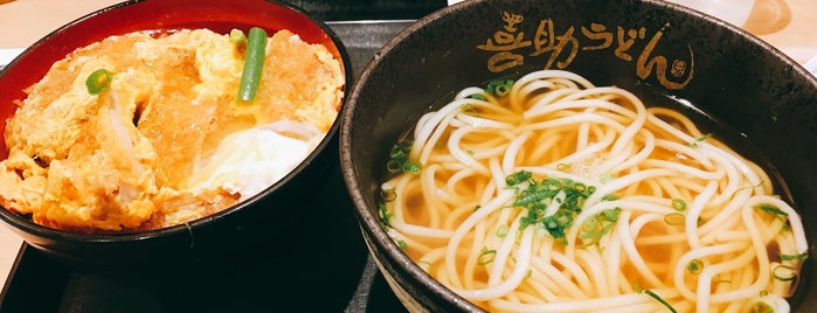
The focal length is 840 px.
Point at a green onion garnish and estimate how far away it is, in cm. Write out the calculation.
Pixel: (253, 64)
Edge pixels: (246, 101), (258, 27)
Size in the image = √((258 − 246)² + (101 − 27)²) = 75 px
True size ≈ 3.5 cm
Depth = focal length × true size / size in the image = 840 × 3.5 / 75 = 39.2 cm
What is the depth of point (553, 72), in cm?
39.0
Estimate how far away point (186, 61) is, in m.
0.408
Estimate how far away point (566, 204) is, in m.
0.331
